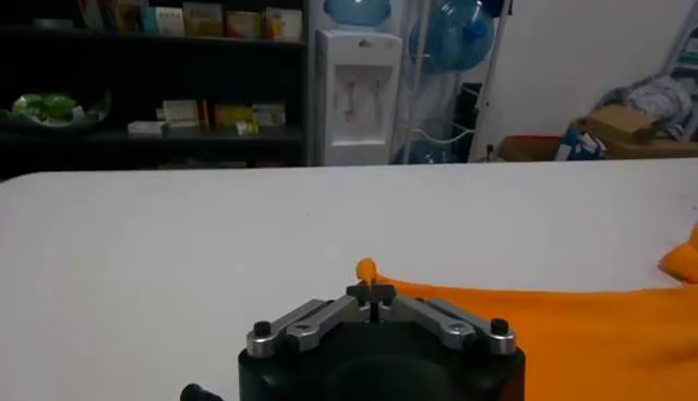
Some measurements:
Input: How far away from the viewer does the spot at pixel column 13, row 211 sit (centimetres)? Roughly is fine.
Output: 35 centimetres
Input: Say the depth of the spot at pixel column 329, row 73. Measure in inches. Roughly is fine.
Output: 53 inches
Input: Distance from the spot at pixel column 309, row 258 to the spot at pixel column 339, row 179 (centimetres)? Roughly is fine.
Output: 16 centimetres
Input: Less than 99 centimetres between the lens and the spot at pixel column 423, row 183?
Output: yes
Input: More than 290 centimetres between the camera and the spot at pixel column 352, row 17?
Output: no
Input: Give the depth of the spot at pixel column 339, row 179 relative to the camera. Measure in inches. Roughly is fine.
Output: 18 inches
